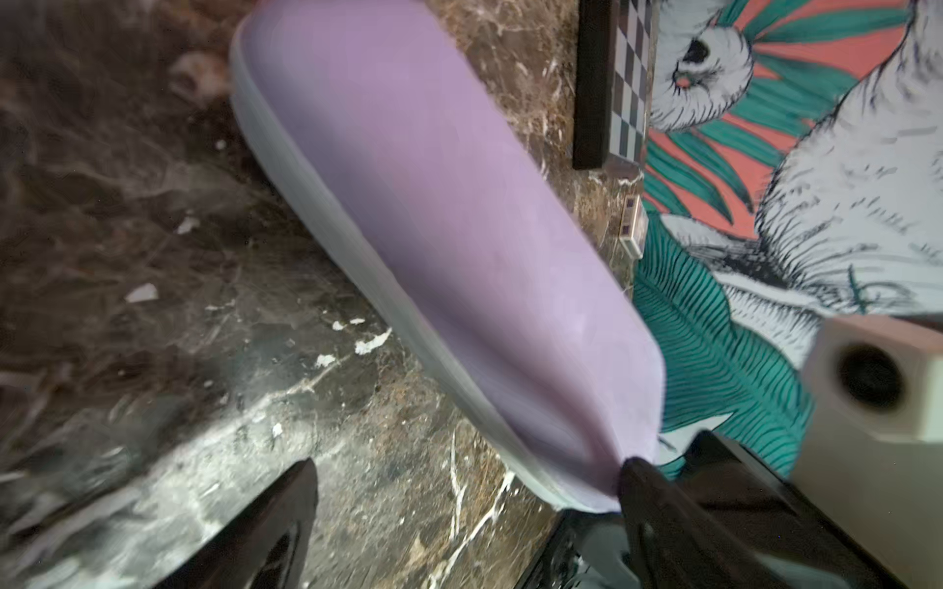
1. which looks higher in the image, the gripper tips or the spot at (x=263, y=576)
the gripper tips
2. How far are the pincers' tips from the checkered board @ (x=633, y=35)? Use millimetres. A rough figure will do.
415 millimetres
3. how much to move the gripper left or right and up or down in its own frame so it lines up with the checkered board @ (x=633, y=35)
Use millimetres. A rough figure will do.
right: 174 millimetres, up: 149 millimetres
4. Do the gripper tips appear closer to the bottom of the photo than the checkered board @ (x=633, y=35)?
yes
